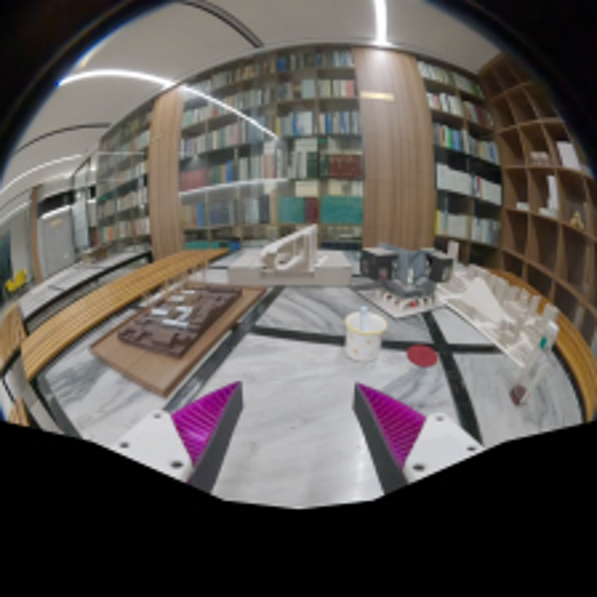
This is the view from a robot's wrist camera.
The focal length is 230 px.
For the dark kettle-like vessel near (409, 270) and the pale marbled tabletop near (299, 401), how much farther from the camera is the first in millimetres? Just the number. 329
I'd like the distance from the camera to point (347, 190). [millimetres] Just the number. 2211
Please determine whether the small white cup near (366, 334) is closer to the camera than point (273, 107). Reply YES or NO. YES
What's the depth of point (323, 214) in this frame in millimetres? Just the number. 2266
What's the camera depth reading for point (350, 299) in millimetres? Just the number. 878
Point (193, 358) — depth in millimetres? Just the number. 523
